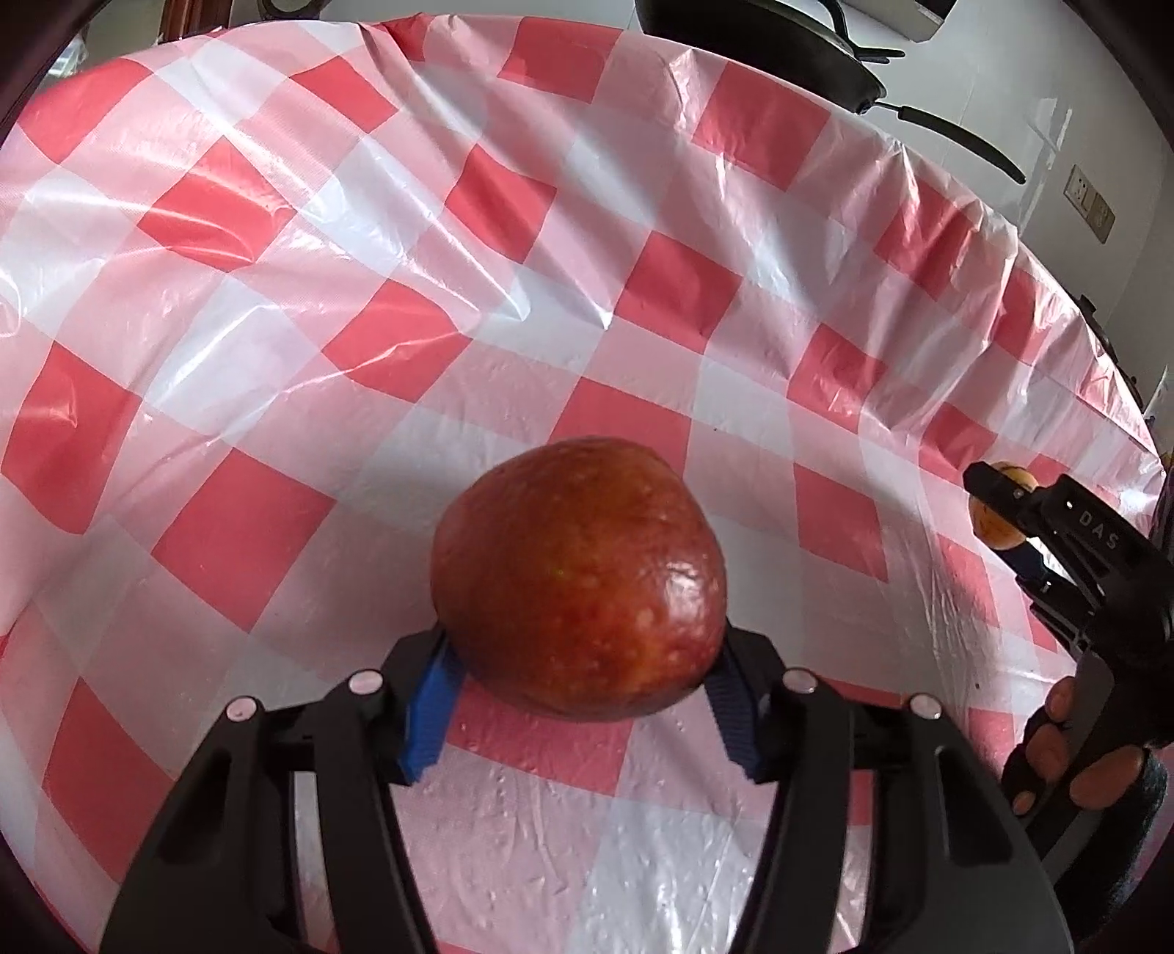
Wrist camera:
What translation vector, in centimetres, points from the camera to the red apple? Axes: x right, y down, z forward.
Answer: (-0.1, 1.7, 8.1)
